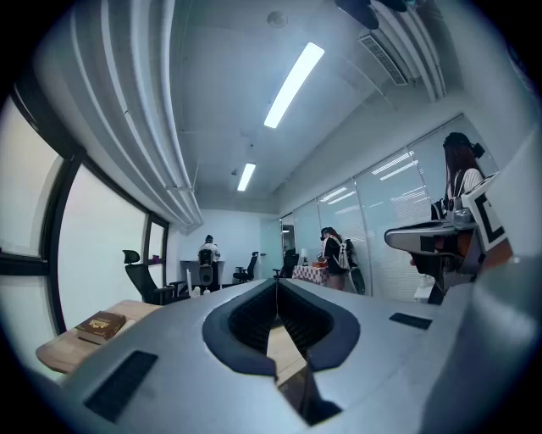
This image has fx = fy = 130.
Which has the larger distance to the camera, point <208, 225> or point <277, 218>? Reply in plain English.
From the camera's viewpoint, the farther of point <208, 225> and point <277, 218> is point <277, 218>.
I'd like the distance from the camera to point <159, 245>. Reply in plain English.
Seen from the camera, point <159, 245> lies at a depth of 6.9 feet.
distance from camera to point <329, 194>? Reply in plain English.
Measured from the camera, point <329, 194> is 8.8 feet away.
